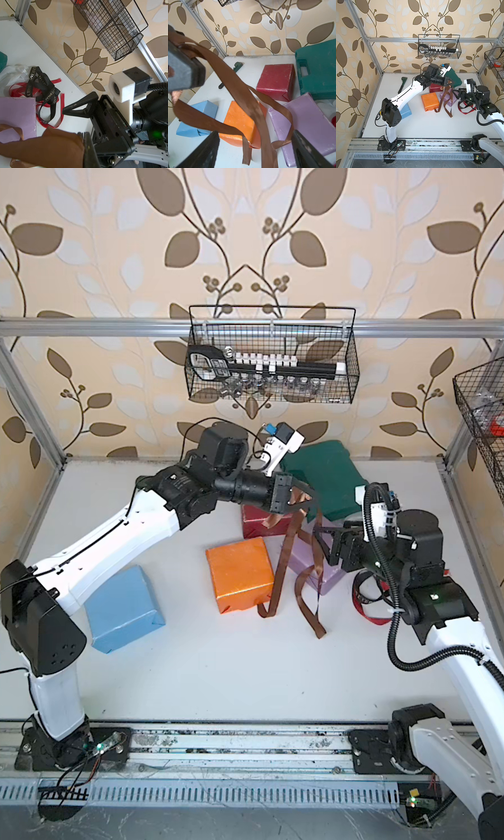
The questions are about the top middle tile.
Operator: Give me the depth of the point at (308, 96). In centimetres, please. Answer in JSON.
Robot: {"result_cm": 27.9}
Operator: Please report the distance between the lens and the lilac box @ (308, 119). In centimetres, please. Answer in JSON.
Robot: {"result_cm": 24.5}
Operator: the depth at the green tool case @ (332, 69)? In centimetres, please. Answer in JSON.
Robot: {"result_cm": 31.8}
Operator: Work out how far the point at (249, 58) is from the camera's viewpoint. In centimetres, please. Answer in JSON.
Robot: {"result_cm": 70.7}
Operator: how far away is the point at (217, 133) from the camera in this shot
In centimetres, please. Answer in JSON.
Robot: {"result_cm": 9.5}
